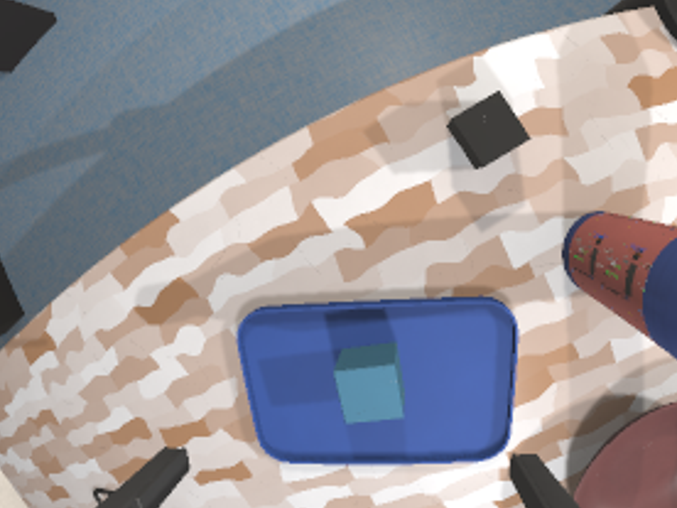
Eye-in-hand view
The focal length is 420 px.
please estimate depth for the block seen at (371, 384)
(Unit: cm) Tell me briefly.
28.4 centimetres from the camera.
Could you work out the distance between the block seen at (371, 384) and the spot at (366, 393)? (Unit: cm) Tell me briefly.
Somewhere around 0.9 centimetres.
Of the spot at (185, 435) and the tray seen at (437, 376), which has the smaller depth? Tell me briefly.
The closer one is the tray seen at (437, 376).
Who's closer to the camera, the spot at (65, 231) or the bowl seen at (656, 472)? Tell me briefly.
The bowl seen at (656, 472), I think.
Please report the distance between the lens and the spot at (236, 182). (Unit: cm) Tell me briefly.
Estimated at 32.6 centimetres.
